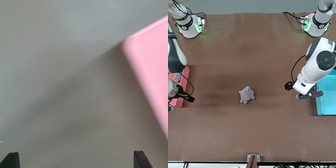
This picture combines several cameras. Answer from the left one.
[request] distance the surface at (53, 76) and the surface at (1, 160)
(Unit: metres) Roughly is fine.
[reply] The distance is about 0.20 metres.
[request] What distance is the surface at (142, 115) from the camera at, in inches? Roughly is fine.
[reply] About 14 inches.
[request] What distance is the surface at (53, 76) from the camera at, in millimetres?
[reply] It's 332 millimetres away.
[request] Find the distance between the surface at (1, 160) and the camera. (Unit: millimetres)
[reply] The depth is 372 millimetres.
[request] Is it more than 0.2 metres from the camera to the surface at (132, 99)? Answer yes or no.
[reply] Yes.
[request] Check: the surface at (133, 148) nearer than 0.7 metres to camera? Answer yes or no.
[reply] Yes.
